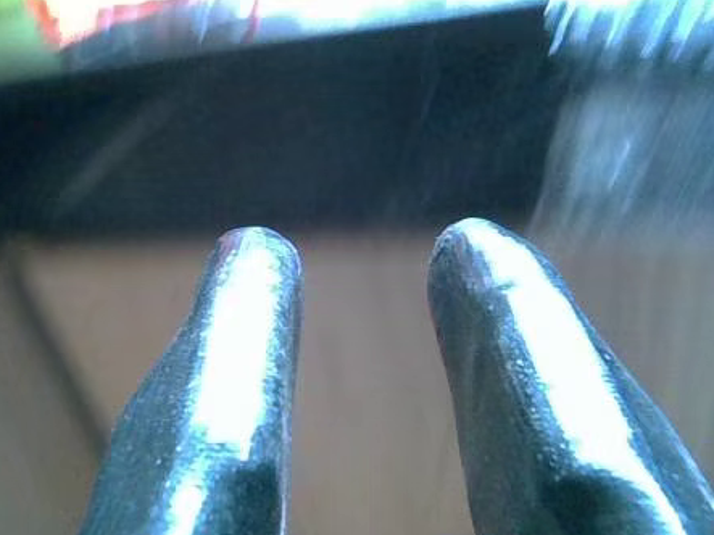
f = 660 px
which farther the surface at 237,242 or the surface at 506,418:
surface at 237,242
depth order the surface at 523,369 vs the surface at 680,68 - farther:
surface at 680,68
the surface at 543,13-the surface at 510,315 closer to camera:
surface at 510,315
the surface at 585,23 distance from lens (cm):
21.4
